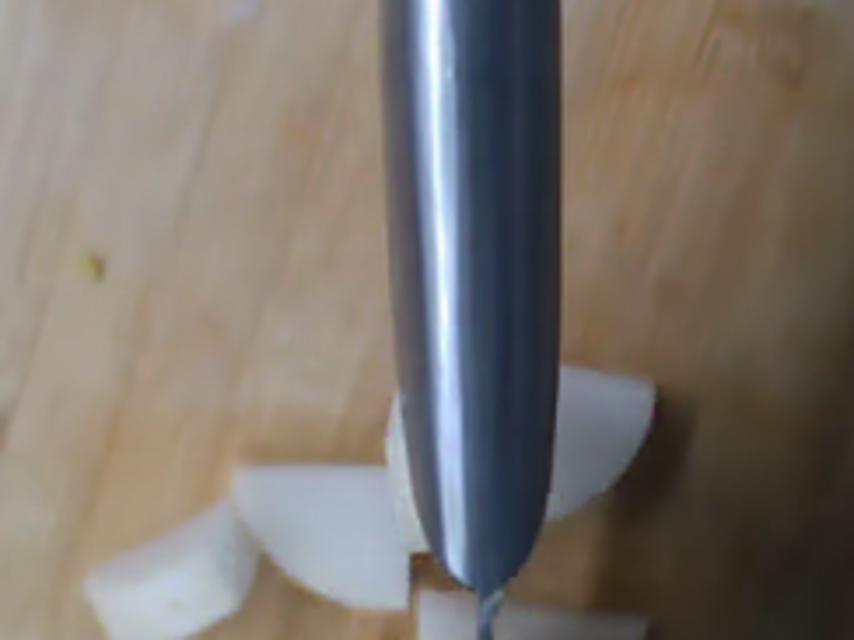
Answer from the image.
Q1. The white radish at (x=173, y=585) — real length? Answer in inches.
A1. Estimated 1.2 in.

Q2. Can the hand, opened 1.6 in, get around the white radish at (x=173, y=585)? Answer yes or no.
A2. Yes

